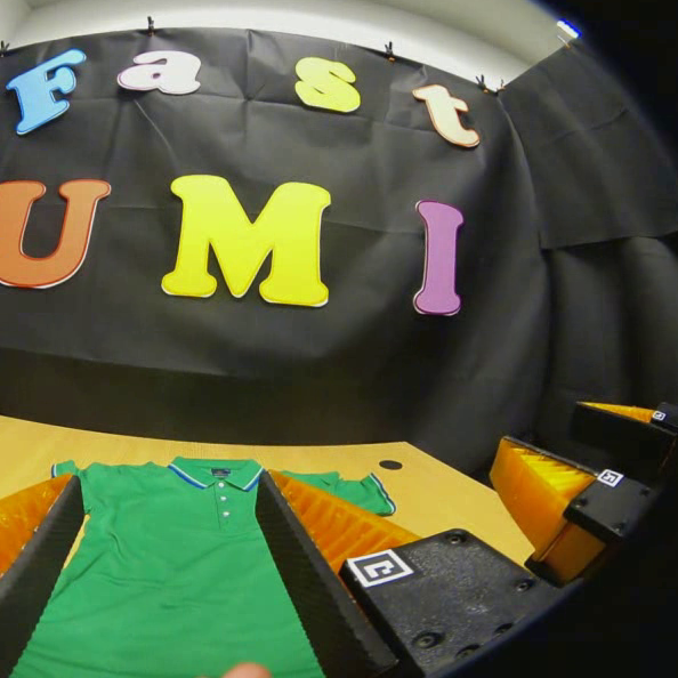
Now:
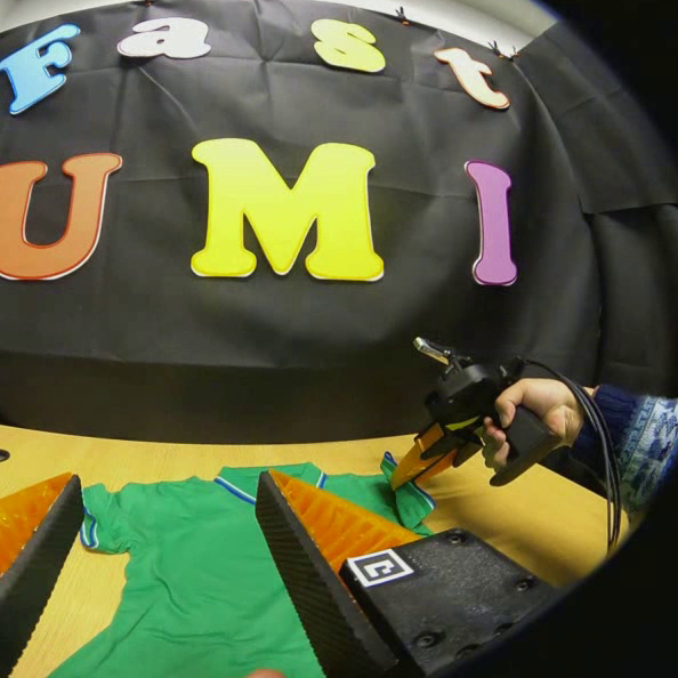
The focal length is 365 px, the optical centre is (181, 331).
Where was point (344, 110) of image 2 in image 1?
[311, 149]
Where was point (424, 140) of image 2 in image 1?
[383, 180]
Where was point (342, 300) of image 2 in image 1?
[290, 322]
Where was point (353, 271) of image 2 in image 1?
[300, 297]
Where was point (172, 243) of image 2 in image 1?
[148, 264]
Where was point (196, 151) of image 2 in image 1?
[175, 185]
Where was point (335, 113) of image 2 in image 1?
[302, 153]
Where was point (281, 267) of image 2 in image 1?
[237, 291]
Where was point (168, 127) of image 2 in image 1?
[153, 159]
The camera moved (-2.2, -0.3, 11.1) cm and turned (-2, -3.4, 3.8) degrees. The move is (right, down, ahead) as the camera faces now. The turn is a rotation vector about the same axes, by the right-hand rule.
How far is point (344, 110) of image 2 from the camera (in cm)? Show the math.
Same point in image 1: (311, 149)
Lens distortion: too large to triangulate
Depth: about 56.4 cm
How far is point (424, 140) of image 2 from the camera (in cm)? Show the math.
Same point in image 1: (383, 180)
Lens distortion: too large to triangulate
Depth: about 54.1 cm
